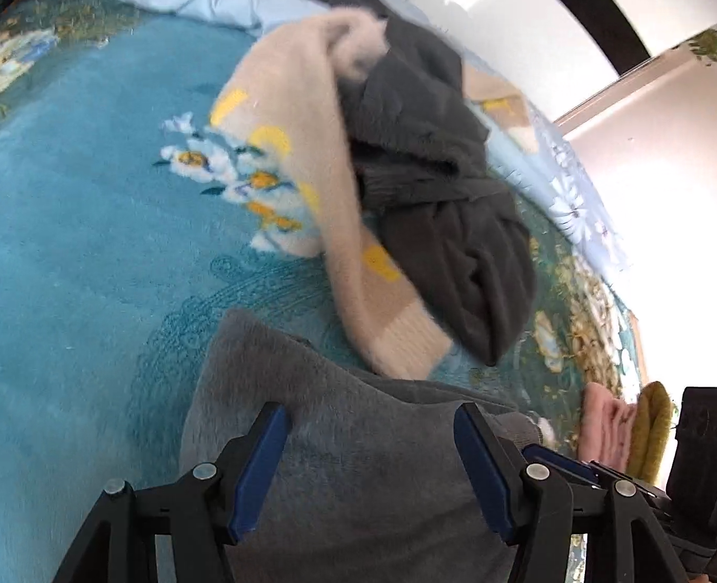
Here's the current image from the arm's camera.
Who's farther from the camera here, point (525, 129) or point (421, 467)?
point (525, 129)
Can you tell me whether point (544, 368) or point (555, 291) is closer to the camera?
point (544, 368)
Going by depth from the camera, is point (506, 244) the nearer one relative to point (618, 388)? Return a boolean.
true
Has point (329, 550) got more than 30 cm of space between it and the camera? Return a boolean.
false
